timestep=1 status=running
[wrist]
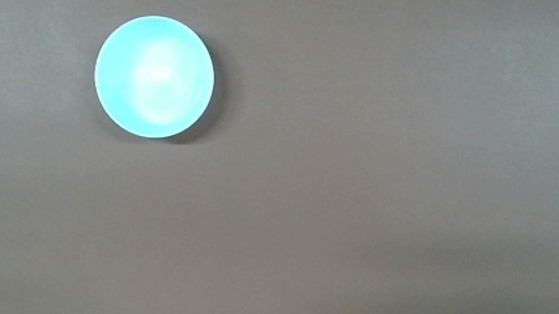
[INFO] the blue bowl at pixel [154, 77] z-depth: 55 cm.
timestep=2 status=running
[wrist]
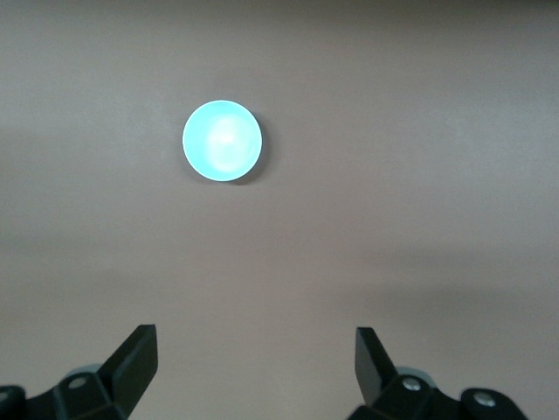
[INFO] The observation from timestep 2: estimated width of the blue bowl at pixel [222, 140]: 13 cm.
